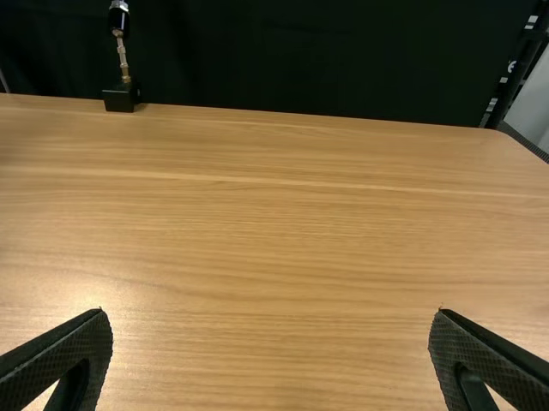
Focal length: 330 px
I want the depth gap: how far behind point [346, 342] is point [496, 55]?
About 50.3 centimeters.

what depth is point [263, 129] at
About 53.8 centimeters.

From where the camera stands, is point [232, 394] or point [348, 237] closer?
Point [232, 394].

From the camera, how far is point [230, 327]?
About 25.2 centimeters.

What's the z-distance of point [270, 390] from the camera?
About 21.8 centimeters.

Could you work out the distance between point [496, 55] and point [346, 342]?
About 81.9 centimeters.

